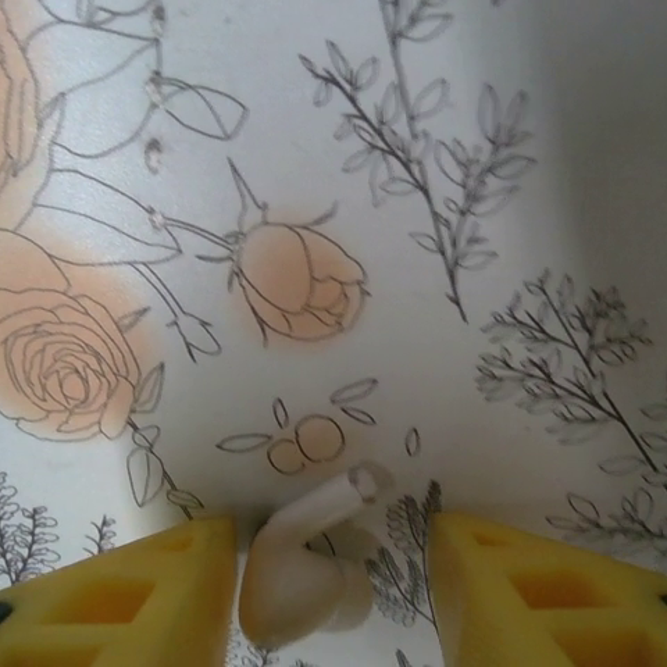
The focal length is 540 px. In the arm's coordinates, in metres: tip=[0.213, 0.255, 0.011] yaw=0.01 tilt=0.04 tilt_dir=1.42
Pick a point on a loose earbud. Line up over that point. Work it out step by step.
Loose earbud: at (296, 575)
Spot straight below the gripper: (333, 539)
Gap right in the picture: about -0.006 m
Gap up in the picture: about -0.001 m
Picture right, in the arm's axes = (cos(yaw), sin(yaw)) = (cos(0.01), sin(0.01)) = (1.000, 0.010)
Picture up, in the arm's axes = (-sin(yaw), cos(yaw)) = (-0.010, 1.000)
Move = gap right * picture right + gap up * picture up = -0.006 * (1.000, 0.010) + (-0.001) * (-0.010, 1.000) = (-0.006, -0.001) m
Target = tip + move = (0.213, 0.255) + (-0.006, -0.001) = (0.207, 0.254) m
Length of the move = sqrt((-0.006)^2 + (-0.001)^2) = 0.006 m
Lined up already (within 0.02 m)? 0.006 < 0.02, so yes
